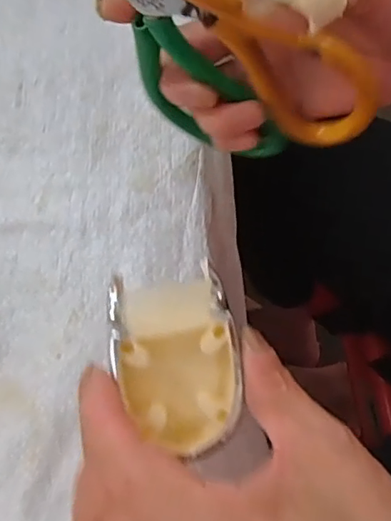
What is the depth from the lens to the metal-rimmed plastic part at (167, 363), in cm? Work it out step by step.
Edges: (182, 282), (184, 460)
Physical size across the view ≈ 6.8 cm
Size in the image = √((184 − 182)² + (460 − 282)²) = 178 px
Focal length ≈ 520 px
Depth = focal length × physical size ÷ size in the image = 520 × 6.8 ÷ 178 = 19.9 cm
